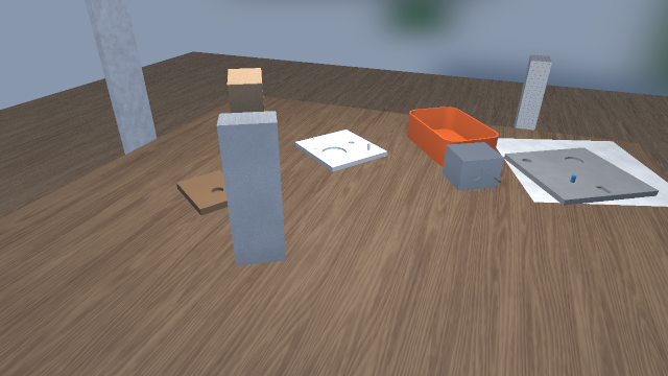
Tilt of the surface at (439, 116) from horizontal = 90°
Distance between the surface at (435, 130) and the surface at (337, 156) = 29.8 centimetres
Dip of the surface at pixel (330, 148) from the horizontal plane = 7°
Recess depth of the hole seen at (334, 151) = 0.5 centimetres
